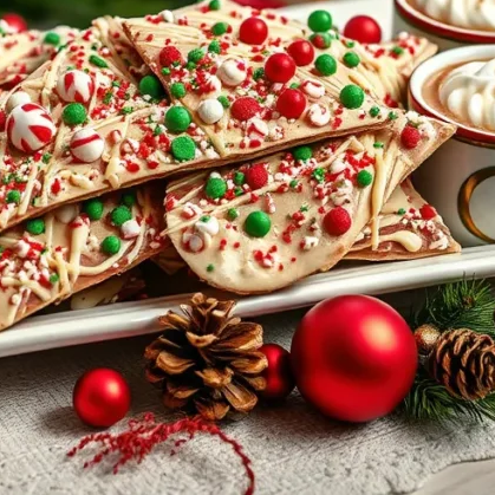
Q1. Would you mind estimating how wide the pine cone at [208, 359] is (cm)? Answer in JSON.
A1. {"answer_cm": 5.1}

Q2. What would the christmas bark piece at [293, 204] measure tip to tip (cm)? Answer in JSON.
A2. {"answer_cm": 12.3}

